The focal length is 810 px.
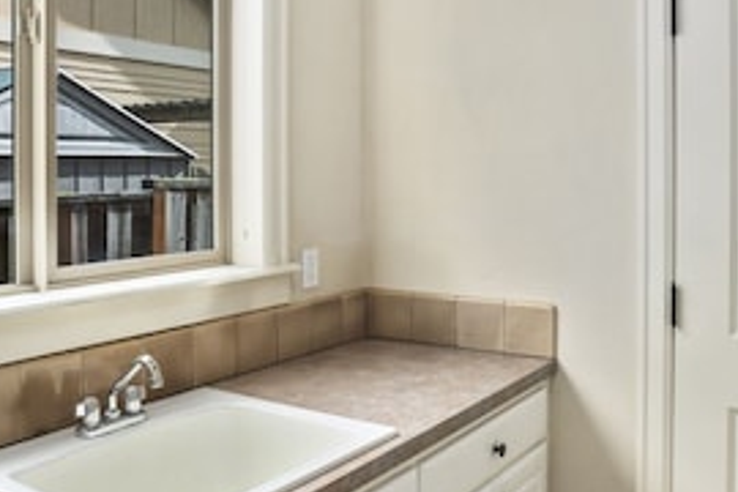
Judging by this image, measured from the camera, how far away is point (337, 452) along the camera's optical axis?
1.58 m

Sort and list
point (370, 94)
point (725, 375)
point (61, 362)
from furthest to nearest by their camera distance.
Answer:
point (370, 94), point (725, 375), point (61, 362)

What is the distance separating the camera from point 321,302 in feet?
8.10

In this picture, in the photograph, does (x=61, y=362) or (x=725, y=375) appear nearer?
(x=61, y=362)

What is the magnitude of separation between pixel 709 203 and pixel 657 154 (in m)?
0.18

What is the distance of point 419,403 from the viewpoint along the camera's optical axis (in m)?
1.93

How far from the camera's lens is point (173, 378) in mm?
1996

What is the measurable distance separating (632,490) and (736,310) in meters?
0.57

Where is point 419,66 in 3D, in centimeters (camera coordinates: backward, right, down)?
(-249, 16, -56)

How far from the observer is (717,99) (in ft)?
6.55

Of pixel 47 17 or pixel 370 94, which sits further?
pixel 370 94

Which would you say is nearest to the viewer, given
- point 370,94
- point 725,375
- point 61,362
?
point 61,362

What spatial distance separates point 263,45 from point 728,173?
1.27 m

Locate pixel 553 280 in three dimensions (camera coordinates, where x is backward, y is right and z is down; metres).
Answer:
(-2.32, 0.53, 0.09)

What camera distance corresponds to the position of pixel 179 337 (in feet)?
6.59

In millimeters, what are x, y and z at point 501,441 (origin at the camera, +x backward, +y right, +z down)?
(-2079, 334, 480)

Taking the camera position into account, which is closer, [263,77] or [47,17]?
[47,17]

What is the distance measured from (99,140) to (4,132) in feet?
0.80

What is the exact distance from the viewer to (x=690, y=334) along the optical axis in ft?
6.92

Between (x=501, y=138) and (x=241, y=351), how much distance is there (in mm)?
951

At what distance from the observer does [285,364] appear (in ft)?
7.57

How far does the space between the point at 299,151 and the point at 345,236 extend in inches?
13.3

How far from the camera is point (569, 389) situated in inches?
91.3
